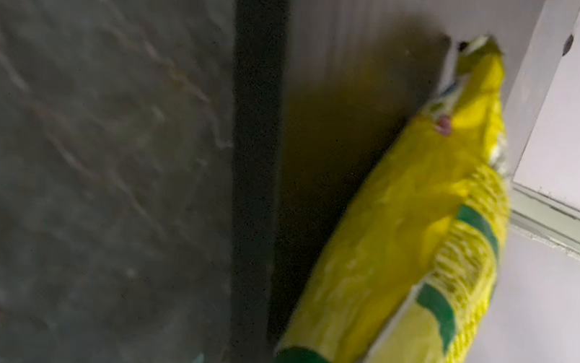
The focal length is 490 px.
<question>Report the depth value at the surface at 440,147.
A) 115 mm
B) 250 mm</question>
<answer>A)</answer>
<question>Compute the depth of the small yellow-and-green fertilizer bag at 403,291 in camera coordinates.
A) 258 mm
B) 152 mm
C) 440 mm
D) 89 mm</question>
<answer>D)</answer>
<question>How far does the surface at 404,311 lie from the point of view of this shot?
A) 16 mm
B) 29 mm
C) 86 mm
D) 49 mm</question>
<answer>C)</answer>
